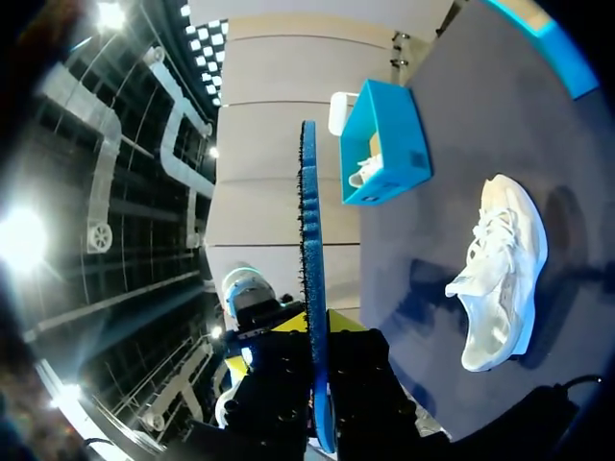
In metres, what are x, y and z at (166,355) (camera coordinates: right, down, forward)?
(-4.637, 3.585, 3.922)

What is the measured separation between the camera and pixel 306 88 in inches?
63.94

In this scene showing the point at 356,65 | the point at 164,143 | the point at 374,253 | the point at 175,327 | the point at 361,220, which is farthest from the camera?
the point at 175,327

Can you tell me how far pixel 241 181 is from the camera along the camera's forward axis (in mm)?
1833

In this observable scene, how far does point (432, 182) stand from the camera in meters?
0.433

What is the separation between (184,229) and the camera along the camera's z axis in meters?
5.318

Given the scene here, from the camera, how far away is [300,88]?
161.5 cm

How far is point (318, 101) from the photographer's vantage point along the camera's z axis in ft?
5.590

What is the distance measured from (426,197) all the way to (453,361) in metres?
0.411

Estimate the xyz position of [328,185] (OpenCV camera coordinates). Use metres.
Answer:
(0.065, -0.486, 1.904)

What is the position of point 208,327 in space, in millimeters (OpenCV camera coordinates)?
(-4201, 3363, 6118)

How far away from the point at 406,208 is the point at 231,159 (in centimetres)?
179.2

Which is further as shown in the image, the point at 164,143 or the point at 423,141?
the point at 164,143

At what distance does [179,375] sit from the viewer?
4196mm

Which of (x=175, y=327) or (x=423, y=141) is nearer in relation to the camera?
(x=423, y=141)

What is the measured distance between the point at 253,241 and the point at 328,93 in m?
1.621

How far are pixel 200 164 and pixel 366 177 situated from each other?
22.177ft

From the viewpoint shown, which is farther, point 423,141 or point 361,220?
point 361,220

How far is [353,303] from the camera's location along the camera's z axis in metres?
2.014

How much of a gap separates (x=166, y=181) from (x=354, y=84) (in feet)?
17.786

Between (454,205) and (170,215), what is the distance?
636.5 cm

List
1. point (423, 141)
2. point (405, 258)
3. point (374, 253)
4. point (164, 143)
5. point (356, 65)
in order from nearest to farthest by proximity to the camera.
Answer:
point (423, 141)
point (405, 258)
point (374, 253)
point (356, 65)
point (164, 143)

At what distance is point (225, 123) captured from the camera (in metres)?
1.644
